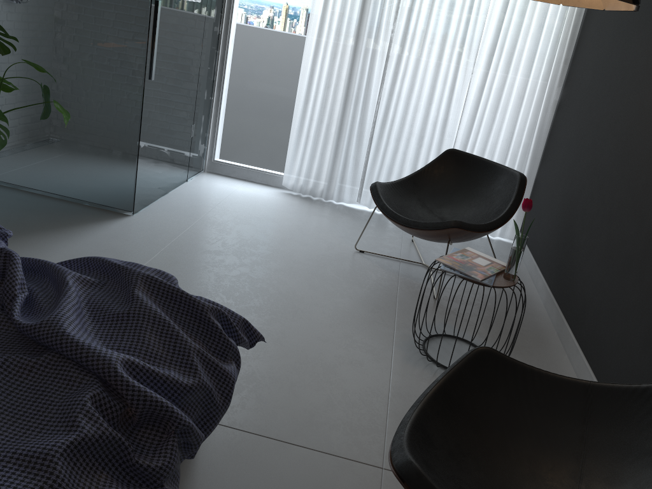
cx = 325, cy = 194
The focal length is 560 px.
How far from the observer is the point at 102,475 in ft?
3.30

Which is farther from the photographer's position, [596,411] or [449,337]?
[449,337]

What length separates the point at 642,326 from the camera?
83.2 inches

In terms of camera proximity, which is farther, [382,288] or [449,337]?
[382,288]

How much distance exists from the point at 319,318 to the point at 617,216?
1.44m

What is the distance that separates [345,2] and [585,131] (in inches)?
72.0

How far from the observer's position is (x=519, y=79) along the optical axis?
3.98 metres

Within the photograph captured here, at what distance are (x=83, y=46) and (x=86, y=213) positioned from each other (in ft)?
3.16

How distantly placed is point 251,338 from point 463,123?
2.91 m

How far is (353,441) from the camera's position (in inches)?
75.4

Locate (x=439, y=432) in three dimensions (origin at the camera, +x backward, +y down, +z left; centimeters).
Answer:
(-153, 65, -31)

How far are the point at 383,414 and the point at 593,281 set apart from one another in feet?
4.16

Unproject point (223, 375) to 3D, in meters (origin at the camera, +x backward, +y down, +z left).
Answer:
(-1.36, 0.44, 0.25)

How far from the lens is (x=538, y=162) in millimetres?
4072

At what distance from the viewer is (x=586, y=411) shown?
5.31 ft

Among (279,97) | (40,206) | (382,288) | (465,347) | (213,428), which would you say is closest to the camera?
(213,428)

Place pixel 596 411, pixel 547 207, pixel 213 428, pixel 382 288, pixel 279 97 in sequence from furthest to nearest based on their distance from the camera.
pixel 279 97
pixel 547 207
pixel 382 288
pixel 596 411
pixel 213 428

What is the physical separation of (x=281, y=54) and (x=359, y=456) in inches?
124

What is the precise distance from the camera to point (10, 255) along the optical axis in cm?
139

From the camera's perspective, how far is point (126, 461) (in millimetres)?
1045

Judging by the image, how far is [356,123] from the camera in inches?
167

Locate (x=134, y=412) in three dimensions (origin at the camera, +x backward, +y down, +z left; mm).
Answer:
(-1097, 425, 375)

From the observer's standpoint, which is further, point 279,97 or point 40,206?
point 279,97
